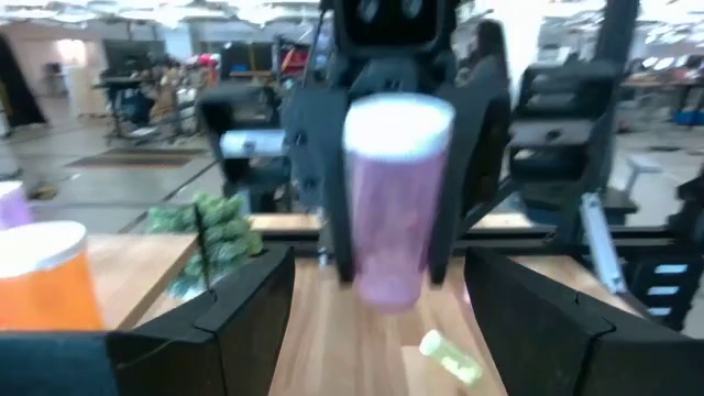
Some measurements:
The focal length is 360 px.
The white cap seen at (40, 245), left of the hand or right of it? left
how far is the orange bottle off the gripper centerline, left or right (centimeters)? Count left as positive. +16.6
gripper cam: up or down to line up with the orange bottle? down
Give me the depth of the orange bottle. Use centimeters. 17.9
If we only count the gripper's forward direction, how far is the white cap seen at (40, 245) from the fingertips (centimeters)? 6.7
